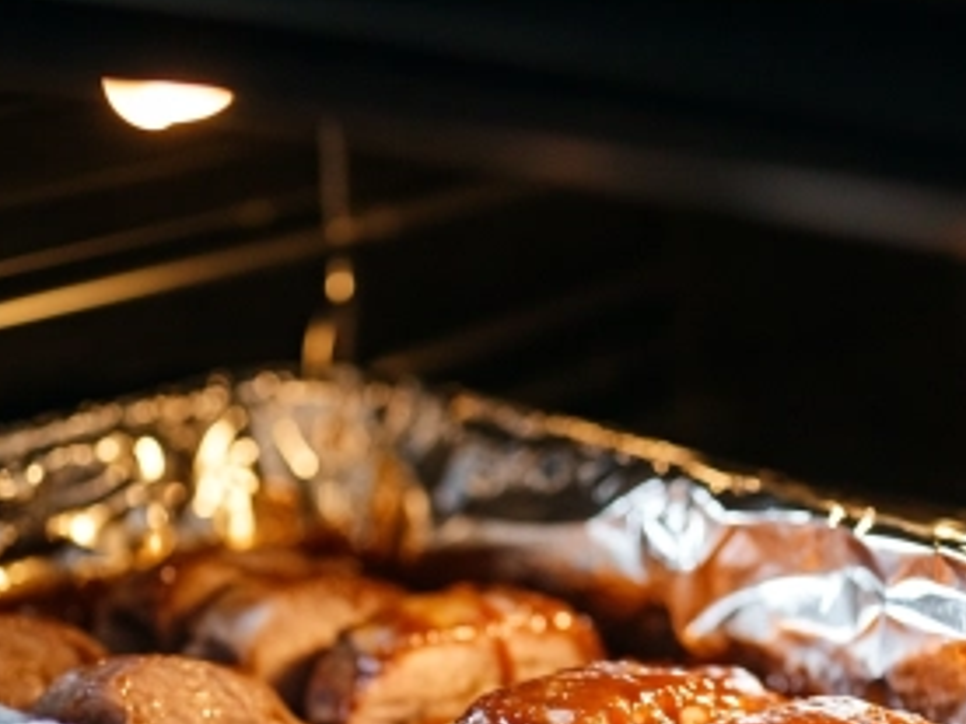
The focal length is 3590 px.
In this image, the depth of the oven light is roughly five feet.
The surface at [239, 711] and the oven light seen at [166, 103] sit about one foot from each other.
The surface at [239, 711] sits five feet from the camera.
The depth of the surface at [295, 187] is six feet.
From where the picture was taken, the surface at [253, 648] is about five feet away.
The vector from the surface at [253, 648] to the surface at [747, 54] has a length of two feet.
